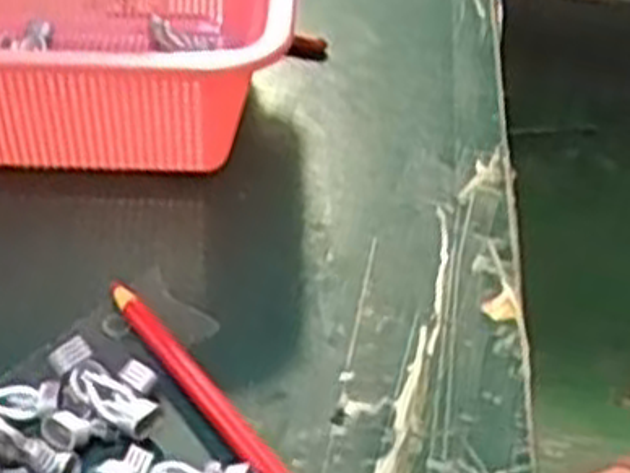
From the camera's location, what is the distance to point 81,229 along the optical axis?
49.2cm

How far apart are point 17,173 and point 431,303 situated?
0.19 metres

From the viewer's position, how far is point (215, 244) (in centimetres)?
48.9

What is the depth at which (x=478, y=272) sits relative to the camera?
485 mm

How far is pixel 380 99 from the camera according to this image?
58.2cm

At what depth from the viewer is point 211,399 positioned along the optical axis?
40.7cm

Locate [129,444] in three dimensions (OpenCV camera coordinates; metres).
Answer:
(-0.061, 0.068, 0.388)

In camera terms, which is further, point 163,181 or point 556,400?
point 556,400

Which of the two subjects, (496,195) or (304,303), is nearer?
(304,303)

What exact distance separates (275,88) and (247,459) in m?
0.24

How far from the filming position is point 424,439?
0.41 meters

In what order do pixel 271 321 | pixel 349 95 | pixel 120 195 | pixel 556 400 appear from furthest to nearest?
pixel 556 400 > pixel 349 95 > pixel 120 195 > pixel 271 321

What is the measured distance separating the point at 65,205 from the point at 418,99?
0.592ft

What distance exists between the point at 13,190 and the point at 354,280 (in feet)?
0.51

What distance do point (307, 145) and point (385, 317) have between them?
12.0 centimetres

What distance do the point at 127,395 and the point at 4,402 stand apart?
44 millimetres

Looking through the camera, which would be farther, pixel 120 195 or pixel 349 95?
pixel 349 95

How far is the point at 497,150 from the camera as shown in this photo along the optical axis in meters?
0.55

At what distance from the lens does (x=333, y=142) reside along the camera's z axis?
554 mm

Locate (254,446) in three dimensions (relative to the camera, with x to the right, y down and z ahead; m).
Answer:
(-0.020, 0.068, 0.388)

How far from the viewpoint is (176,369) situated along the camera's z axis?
419 mm

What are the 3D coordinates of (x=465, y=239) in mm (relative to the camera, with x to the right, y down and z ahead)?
(61, 1, 497)

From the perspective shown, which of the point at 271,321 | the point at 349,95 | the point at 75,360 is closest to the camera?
the point at 75,360
